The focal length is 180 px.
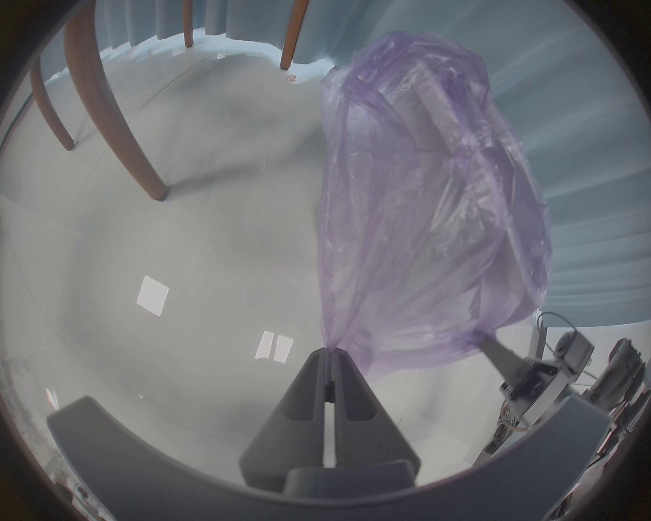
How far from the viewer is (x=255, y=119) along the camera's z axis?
260mm

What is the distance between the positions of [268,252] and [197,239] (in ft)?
0.34

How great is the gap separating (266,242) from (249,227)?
33 millimetres

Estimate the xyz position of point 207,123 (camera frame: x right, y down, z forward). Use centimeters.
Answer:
(-21.1, -24.4, 22.5)

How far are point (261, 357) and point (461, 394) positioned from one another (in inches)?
24.18

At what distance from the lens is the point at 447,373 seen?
0.36 m

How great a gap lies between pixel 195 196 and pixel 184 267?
0.341 ft

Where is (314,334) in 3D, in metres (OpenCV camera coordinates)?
(-0.018, 0.113, 0.255)

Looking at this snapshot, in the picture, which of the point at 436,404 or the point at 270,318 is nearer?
the point at 270,318

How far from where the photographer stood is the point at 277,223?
0.850 feet

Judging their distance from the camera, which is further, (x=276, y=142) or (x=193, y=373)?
(x=276, y=142)

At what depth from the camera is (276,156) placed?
10.60 inches

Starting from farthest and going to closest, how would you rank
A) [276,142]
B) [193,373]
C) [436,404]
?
[436,404] → [276,142] → [193,373]

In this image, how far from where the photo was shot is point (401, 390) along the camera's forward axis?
303mm

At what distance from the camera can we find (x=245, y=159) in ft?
0.82

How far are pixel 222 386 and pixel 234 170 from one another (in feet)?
1.08

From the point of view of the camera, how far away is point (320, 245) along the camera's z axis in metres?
0.28

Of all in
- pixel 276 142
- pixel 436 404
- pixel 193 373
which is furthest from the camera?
pixel 436 404

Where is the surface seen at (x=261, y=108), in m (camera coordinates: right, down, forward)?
(-0.126, -0.301, 0.266)

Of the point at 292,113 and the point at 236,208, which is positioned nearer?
the point at 236,208

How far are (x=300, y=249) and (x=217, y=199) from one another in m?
0.15

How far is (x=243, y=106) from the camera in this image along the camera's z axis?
9.98 inches

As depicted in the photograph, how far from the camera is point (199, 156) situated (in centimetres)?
21.8
